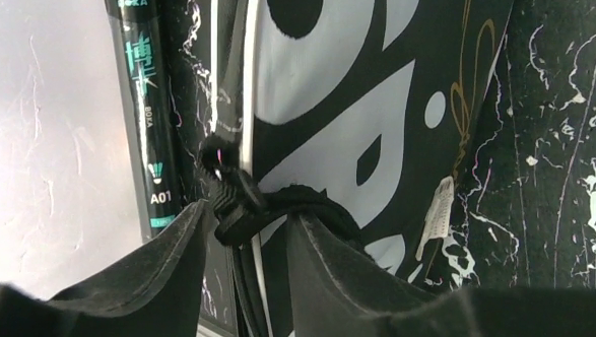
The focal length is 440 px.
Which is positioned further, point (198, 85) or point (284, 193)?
point (198, 85)

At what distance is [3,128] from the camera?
0.626 metres

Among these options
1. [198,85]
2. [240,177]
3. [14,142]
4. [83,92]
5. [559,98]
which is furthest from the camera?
[83,92]

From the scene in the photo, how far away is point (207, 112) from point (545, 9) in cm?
38.9

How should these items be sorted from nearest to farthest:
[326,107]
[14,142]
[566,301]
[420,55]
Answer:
[566,301], [326,107], [420,55], [14,142]

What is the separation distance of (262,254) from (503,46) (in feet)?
0.811

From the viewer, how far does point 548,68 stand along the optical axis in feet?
0.955

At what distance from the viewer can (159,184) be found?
0.611 metres

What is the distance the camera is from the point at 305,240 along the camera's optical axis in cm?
11.1

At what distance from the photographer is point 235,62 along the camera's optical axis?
4.51 inches

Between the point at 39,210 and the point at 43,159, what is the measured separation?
0.270 ft

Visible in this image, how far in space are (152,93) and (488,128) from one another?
1.373ft

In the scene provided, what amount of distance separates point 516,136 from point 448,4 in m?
0.156

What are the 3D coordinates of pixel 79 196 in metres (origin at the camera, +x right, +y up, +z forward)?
(-0.373, -0.048, 0.714)

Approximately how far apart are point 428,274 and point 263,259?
0.290 m

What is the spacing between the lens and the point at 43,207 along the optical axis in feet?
2.204

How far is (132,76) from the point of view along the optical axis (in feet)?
1.828

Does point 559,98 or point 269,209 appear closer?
point 269,209

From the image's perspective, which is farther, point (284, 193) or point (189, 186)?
point (189, 186)

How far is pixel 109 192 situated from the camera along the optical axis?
29.58 inches

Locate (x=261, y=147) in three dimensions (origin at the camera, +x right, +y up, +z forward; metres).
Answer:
(-0.011, 0.006, 0.125)

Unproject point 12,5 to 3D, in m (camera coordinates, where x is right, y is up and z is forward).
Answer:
(-0.445, 0.254, 0.629)

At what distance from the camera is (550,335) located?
0.034 meters
